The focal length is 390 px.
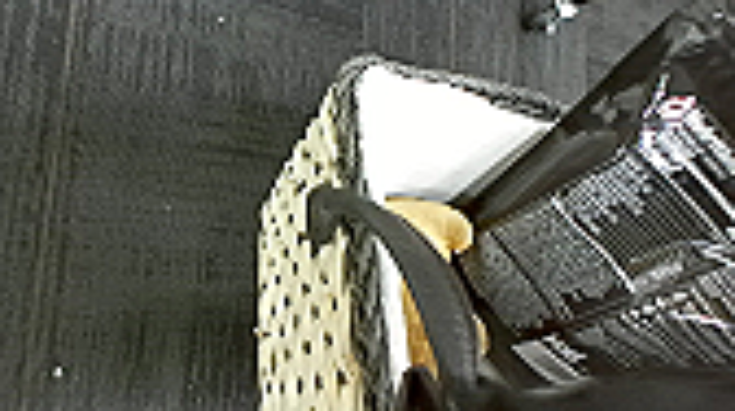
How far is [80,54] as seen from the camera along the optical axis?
323 millimetres

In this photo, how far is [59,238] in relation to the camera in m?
0.310

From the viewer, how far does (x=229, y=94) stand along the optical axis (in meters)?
0.377

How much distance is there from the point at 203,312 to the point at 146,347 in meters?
0.052

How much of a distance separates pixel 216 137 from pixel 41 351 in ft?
0.727

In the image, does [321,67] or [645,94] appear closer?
[645,94]

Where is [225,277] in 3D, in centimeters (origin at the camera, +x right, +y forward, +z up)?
(-12.8, 36.7, -5.7)

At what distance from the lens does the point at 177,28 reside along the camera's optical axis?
357 mm

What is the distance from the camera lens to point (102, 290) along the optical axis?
322 mm

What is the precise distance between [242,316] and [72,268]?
144mm

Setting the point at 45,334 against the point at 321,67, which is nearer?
the point at 45,334

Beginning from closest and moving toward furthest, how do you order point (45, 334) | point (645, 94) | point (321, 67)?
point (645, 94), point (45, 334), point (321, 67)

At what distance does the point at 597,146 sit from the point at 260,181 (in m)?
0.286

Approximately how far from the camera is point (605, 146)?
0.227m

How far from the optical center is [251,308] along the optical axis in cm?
37.6

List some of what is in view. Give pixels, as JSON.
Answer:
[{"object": "dark loop handle", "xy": [422, 268]}, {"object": "basket", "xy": [312, 295]}]

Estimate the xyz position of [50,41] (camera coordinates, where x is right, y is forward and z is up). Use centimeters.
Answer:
(-25.3, 31.5, 14.2)

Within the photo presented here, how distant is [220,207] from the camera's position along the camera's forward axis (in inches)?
14.47
